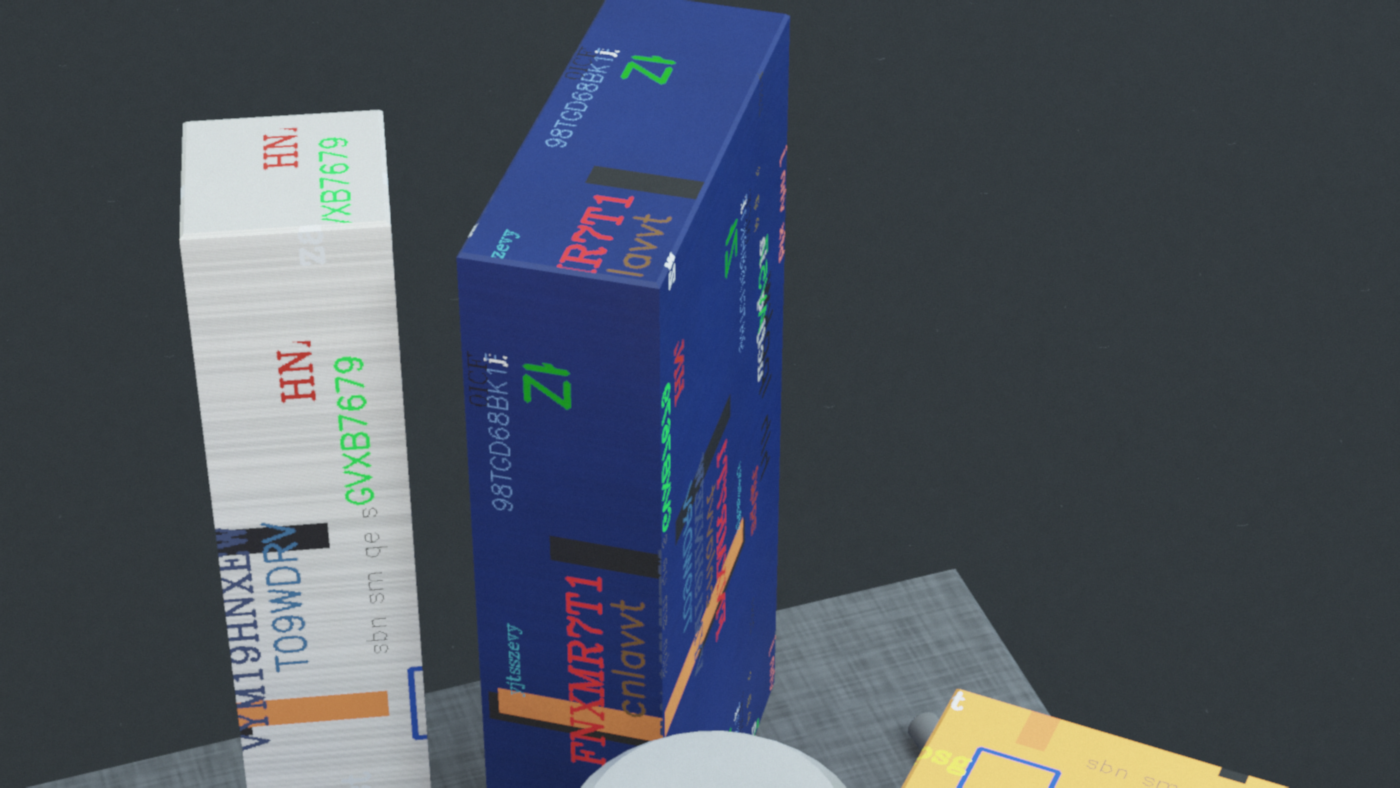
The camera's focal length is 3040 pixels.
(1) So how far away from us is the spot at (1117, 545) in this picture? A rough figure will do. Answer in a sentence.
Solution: Its depth is about 7 feet.
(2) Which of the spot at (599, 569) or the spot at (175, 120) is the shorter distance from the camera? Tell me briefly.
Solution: The spot at (599, 569), by the look of it.
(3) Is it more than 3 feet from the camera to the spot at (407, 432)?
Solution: yep
